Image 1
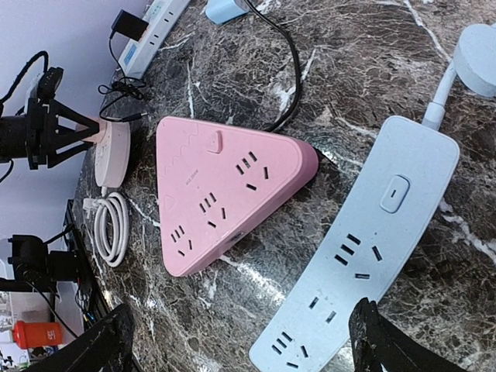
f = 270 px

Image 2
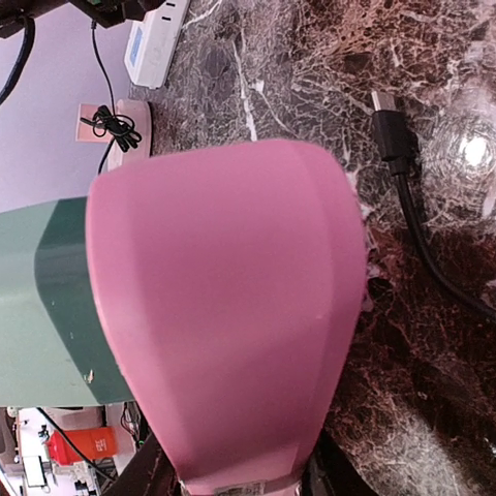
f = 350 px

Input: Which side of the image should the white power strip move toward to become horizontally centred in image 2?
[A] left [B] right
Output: B
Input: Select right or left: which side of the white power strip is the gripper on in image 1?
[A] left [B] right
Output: A
